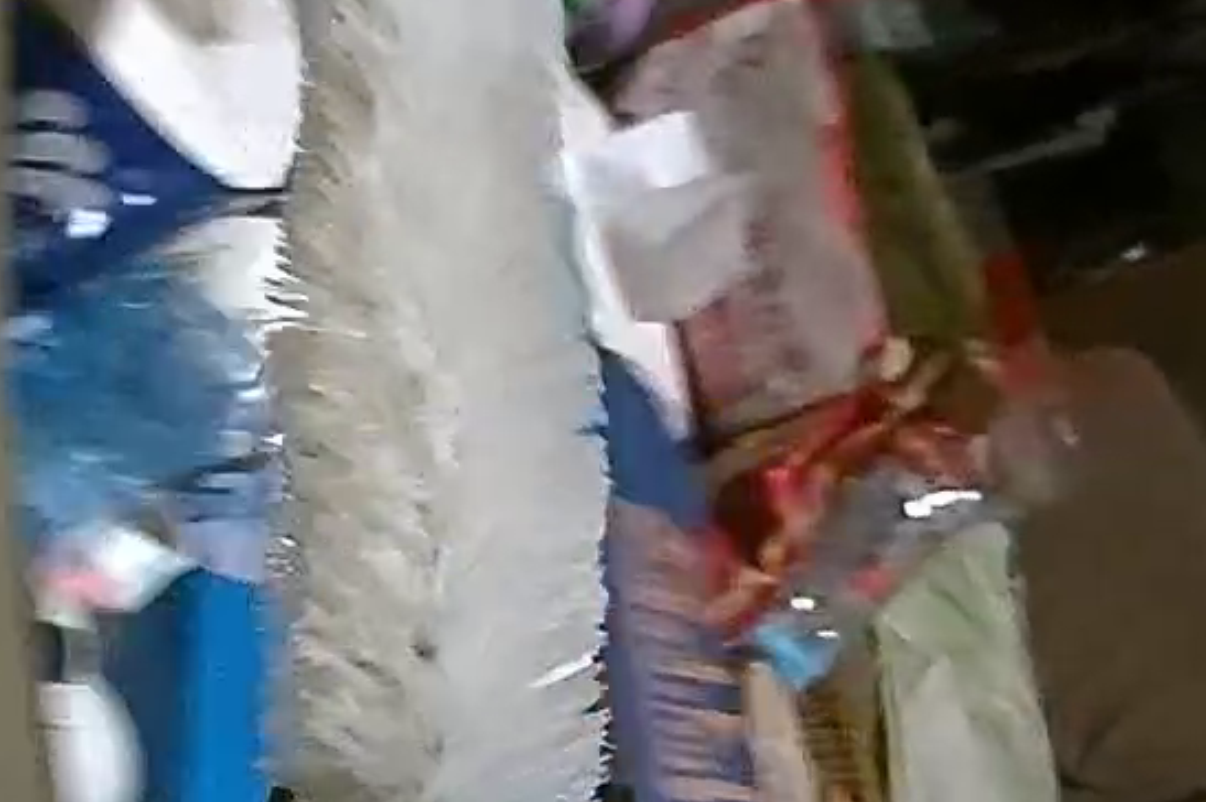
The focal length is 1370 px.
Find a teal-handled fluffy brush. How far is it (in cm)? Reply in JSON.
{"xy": [439, 714], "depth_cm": 11.0}
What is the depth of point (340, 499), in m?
0.12
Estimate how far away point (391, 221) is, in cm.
12.8
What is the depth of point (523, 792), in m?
0.11
